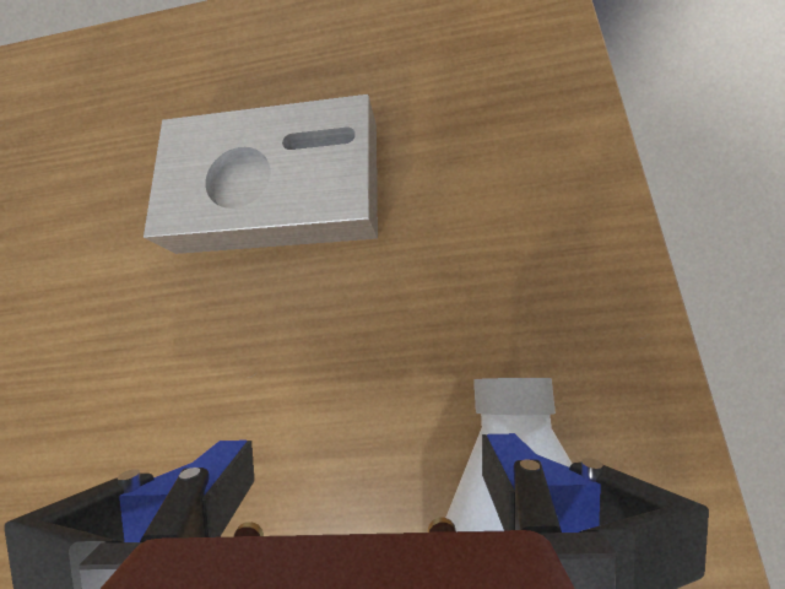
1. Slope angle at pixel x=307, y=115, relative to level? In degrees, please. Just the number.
0
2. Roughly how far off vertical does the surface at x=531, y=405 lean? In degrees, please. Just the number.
75
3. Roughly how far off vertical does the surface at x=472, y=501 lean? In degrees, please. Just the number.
32
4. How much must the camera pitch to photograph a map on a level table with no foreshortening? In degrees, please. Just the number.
17
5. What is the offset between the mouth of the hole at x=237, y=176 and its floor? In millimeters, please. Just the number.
8
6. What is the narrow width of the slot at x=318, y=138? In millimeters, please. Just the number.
10
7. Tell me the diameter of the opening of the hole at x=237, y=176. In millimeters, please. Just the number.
37
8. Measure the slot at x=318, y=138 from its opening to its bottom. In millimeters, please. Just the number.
10
